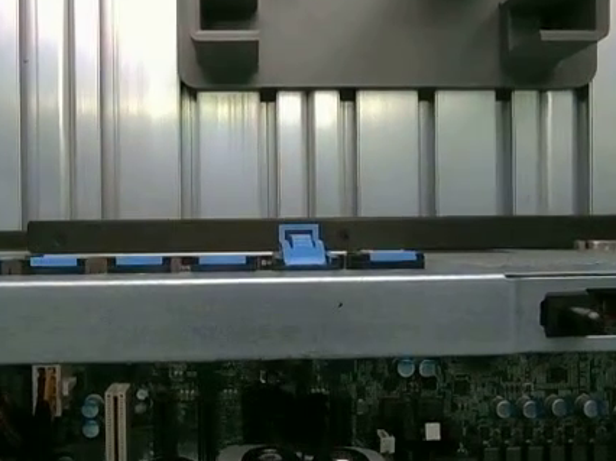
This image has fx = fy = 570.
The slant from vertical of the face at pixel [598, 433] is 87 degrees.
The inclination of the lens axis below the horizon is 84 degrees.
